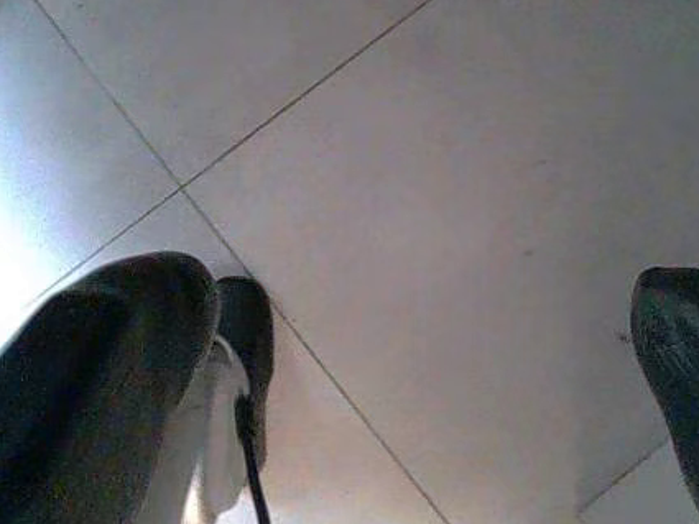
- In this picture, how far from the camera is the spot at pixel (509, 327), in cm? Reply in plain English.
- From where the picture was taken, the spot at pixel (509, 327) is about 63.3 cm away.
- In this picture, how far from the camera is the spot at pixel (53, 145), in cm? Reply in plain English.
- From where the picture was taken, the spot at pixel (53, 145) is about 62.1 cm away.
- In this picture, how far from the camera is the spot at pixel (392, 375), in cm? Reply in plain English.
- From where the picture was taken, the spot at pixel (392, 375) is about 63.8 cm away.
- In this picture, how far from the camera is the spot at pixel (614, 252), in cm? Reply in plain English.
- From where the picture was taken, the spot at pixel (614, 252) is about 62.6 cm away.
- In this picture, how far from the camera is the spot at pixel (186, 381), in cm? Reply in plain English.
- From where the picture was taken, the spot at pixel (186, 381) is about 9.9 cm away.
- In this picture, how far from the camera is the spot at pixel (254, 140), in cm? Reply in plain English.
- From where the picture was taken, the spot at pixel (254, 140) is about 61.9 cm away.
